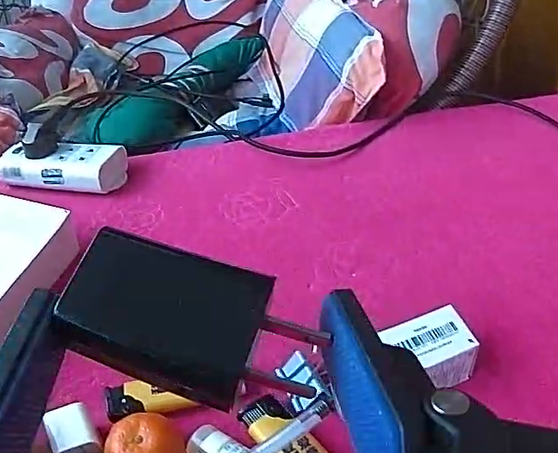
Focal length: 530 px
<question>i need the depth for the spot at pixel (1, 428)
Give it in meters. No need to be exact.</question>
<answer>0.07 meters</answer>
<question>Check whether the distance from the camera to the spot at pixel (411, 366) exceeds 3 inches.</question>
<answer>Yes</answer>
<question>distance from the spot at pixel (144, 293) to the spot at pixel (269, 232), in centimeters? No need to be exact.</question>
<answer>29 centimeters</answer>
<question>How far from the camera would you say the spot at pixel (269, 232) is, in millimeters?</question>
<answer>405 millimeters</answer>
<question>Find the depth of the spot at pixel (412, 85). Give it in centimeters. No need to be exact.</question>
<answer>49 centimeters</answer>
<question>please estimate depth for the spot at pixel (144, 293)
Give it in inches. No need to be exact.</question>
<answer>4 inches</answer>
